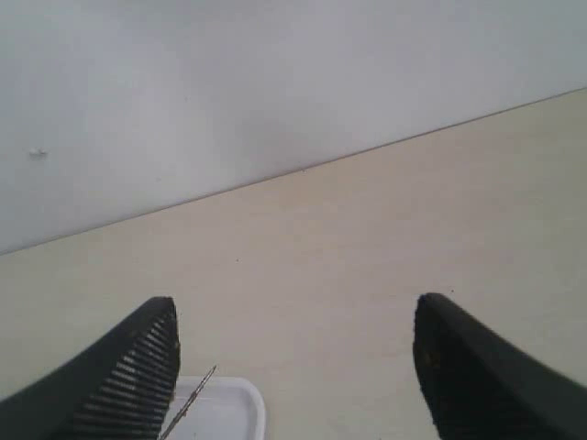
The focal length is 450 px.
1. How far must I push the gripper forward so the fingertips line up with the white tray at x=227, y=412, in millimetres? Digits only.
173
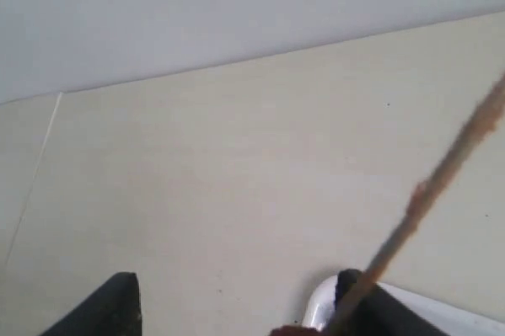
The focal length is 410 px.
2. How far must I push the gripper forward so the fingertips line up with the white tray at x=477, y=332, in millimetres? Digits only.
88
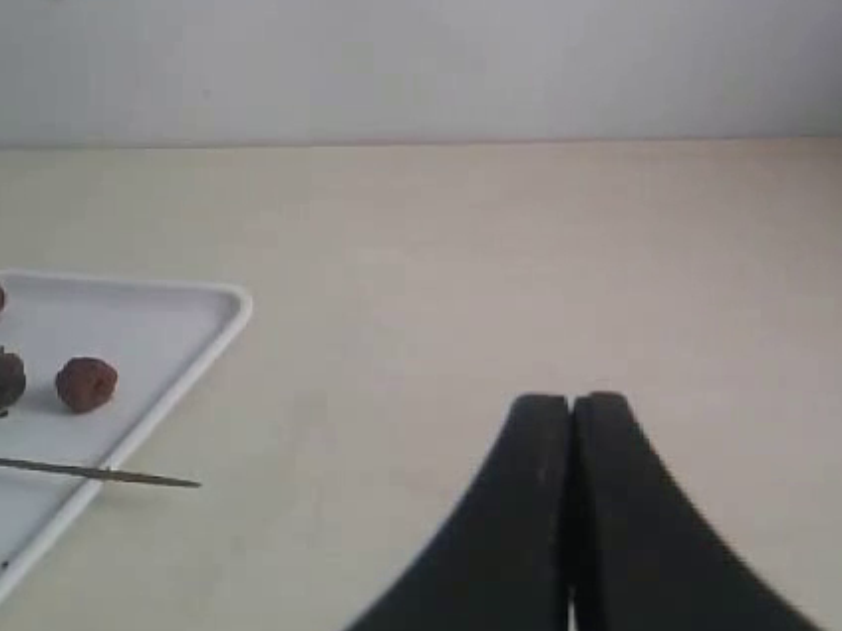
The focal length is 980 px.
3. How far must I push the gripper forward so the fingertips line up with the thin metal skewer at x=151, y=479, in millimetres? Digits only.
246
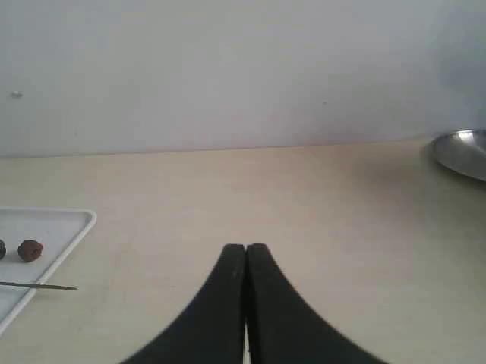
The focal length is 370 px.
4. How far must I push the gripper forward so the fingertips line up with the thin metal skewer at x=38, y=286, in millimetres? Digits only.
232
